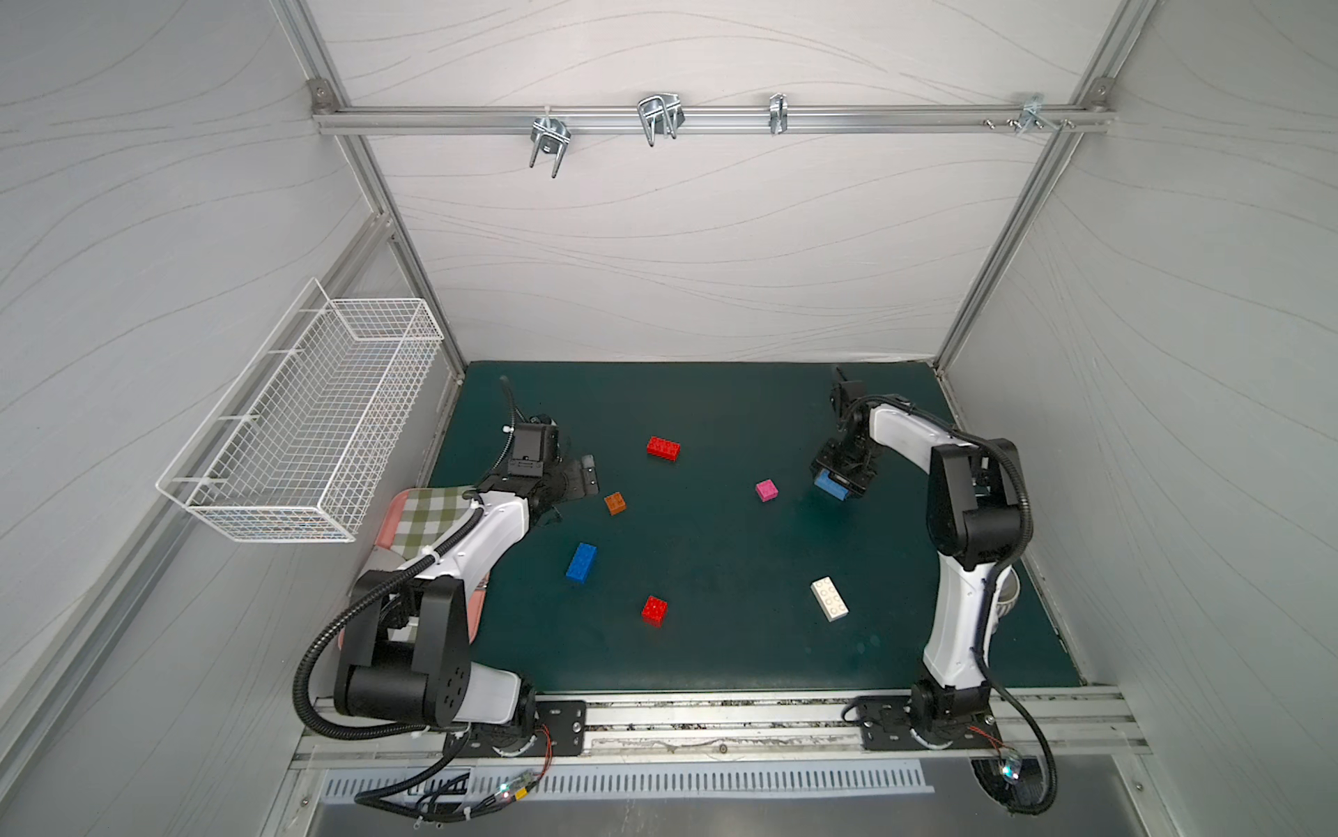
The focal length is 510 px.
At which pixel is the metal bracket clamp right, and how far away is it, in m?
(1032, 112), 0.785 m
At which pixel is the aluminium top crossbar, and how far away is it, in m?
(323, 118), 0.779 m
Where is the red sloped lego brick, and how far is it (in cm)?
(667, 449), 106.8 cm
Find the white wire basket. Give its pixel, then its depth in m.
(284, 453), 0.678 m
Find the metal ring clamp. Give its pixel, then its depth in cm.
(778, 118), 79.9 cm
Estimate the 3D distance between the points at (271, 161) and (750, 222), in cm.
75.8
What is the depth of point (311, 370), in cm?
73.4
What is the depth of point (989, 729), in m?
0.746
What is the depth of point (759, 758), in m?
0.729
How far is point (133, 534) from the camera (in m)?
0.520
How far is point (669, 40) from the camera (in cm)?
76.2
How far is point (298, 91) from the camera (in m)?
0.757
